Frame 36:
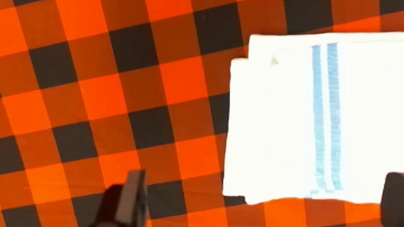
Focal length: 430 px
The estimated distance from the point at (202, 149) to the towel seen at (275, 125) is 0.08m.
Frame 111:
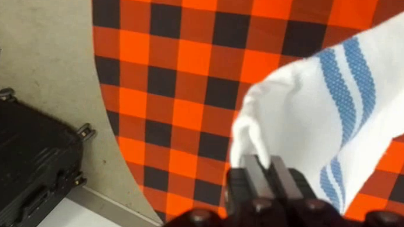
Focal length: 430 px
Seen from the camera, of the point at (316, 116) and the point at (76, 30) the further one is the point at (76, 30).
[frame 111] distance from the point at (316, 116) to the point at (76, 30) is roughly 1.41m
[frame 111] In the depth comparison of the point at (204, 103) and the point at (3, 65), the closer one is the point at (204, 103).
